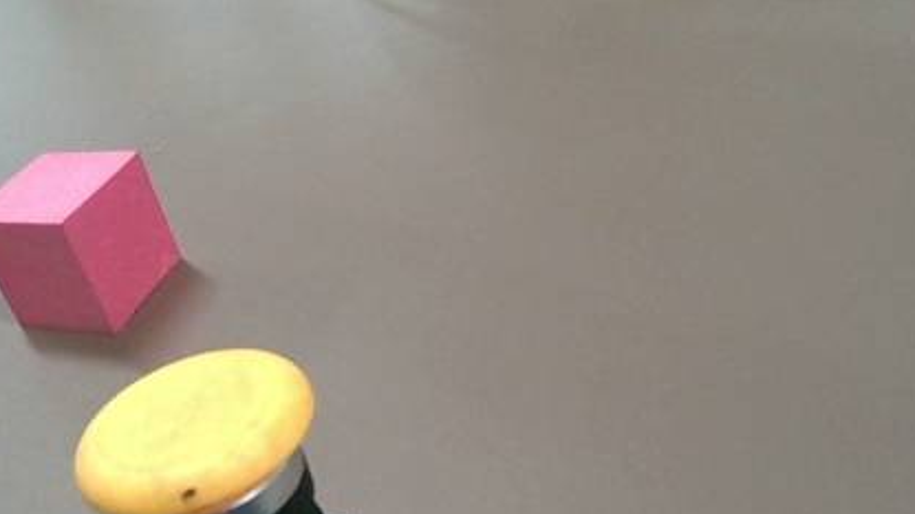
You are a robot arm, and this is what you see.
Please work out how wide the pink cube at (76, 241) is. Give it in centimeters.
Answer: 8.1
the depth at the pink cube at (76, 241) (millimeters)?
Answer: 350
